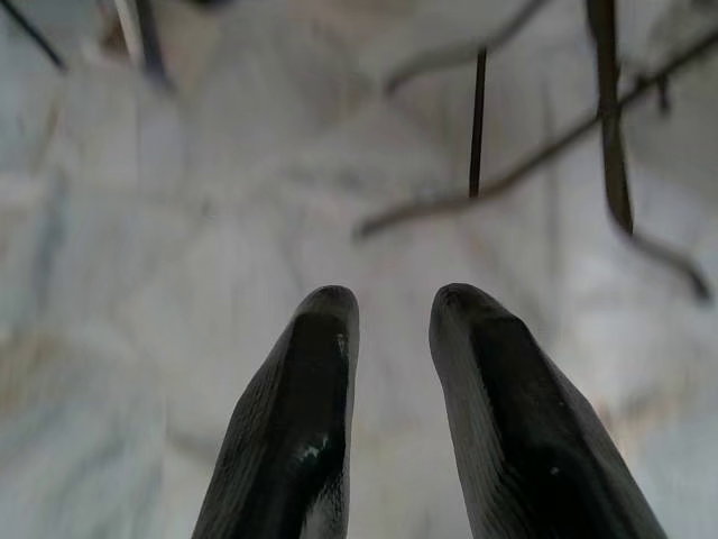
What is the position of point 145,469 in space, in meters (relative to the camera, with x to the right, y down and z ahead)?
(-0.355, 0.328, 0.733)

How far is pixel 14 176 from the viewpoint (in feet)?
3.138

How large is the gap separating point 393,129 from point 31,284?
78.8 centimetres

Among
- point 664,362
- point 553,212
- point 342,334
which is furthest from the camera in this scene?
point 553,212

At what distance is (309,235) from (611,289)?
0.578 metres

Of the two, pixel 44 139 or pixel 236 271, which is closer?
pixel 236 271

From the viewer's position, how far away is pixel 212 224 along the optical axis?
898mm

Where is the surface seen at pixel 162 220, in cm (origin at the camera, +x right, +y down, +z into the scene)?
(-40.2, -9.3, 90.3)

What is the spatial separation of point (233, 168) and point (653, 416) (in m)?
0.901

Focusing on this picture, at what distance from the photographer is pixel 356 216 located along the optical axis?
35.53 inches

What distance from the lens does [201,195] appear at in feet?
3.044

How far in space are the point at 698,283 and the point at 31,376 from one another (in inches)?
48.02

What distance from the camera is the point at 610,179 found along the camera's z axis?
639mm

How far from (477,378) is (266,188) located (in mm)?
913

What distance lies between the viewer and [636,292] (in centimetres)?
84.2

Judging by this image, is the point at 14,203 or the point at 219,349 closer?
the point at 219,349

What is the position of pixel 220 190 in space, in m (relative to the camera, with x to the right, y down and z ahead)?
(-0.295, -0.158, 0.933)

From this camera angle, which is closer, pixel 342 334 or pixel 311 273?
pixel 342 334

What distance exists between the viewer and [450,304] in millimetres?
90

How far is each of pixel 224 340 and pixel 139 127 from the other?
55.6cm

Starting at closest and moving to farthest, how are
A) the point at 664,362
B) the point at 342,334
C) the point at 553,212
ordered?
the point at 342,334 → the point at 664,362 → the point at 553,212

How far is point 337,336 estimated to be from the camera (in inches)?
2.88

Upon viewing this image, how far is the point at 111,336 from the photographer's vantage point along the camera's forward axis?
2.692ft
